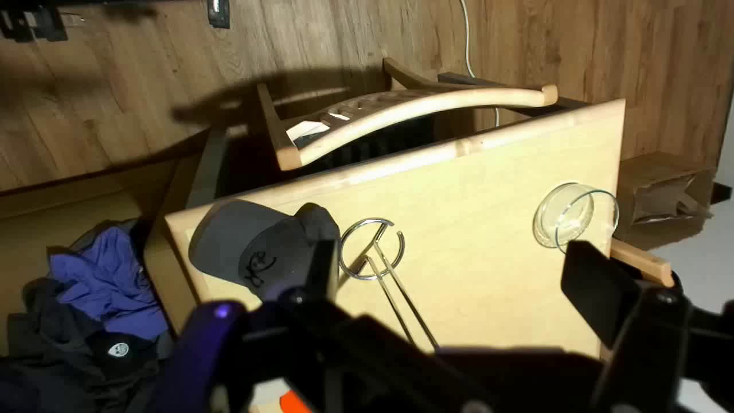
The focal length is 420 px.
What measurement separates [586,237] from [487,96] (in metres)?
0.510

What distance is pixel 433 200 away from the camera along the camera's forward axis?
32.00 inches

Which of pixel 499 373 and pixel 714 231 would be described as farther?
pixel 714 231

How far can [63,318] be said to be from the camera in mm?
895

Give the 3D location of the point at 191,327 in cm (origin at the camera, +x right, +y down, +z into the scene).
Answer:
(-4.3, 2.9, 10.1)

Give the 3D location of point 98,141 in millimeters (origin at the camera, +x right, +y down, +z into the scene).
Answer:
(-837, -204, 1298)

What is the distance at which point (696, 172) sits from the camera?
1.884 metres

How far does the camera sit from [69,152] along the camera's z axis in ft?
4.219

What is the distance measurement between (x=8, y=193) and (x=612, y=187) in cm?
167.2

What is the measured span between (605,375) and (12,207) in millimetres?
1379

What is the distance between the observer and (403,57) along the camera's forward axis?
149.2 cm

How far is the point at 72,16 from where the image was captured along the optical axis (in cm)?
115.9

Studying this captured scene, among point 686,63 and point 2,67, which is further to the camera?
point 686,63

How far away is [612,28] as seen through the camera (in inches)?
67.85

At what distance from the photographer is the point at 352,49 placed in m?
1.427

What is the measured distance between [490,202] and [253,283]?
487 mm

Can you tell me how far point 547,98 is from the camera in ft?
2.291

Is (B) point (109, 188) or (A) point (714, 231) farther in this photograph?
(A) point (714, 231)

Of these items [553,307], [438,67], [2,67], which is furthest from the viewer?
[438,67]

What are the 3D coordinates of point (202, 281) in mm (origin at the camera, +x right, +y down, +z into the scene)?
(-297, 131, 742)

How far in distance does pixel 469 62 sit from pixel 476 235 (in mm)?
947

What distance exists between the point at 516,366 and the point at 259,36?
1.409m

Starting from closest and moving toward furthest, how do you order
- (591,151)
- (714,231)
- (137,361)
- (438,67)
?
(591,151), (137,361), (438,67), (714,231)
